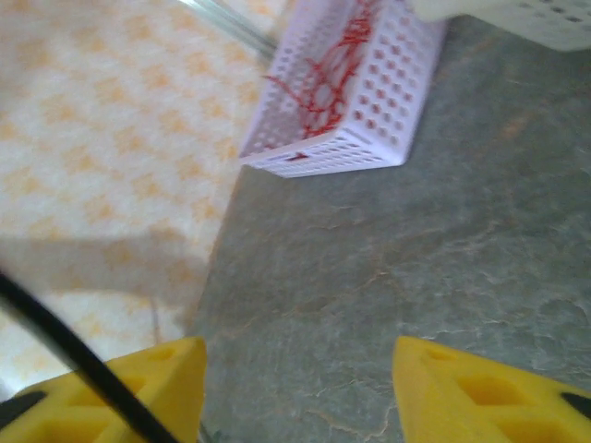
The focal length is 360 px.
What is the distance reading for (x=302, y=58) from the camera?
53.9cm

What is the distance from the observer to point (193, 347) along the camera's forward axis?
0.083 metres

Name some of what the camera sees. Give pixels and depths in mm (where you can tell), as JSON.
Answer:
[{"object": "lilac basket", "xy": [369, 120], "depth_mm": 305}, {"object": "black cable", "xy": [65, 355]}]

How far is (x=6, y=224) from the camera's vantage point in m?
0.602

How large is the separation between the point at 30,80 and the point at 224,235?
428mm

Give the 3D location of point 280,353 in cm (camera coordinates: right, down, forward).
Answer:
(-2.1, 14.8, 39.4)

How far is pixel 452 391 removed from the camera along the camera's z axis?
2.52 inches

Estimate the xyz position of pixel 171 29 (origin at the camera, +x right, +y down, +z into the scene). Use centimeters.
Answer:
(-26.3, -39.0, 73.7)

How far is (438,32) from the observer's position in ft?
1.126

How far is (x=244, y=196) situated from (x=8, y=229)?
0.399 metres

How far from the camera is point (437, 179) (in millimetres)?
296

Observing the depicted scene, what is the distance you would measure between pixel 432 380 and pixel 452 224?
22.0 cm

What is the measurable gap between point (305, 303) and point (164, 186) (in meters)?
0.468

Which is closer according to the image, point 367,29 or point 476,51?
point 476,51

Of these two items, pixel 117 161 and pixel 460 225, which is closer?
pixel 460 225

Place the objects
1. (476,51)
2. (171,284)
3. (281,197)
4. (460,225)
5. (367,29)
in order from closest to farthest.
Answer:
(460,225), (476,51), (367,29), (281,197), (171,284)

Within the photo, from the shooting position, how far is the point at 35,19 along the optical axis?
623 millimetres

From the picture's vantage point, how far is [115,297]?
68.5 centimetres
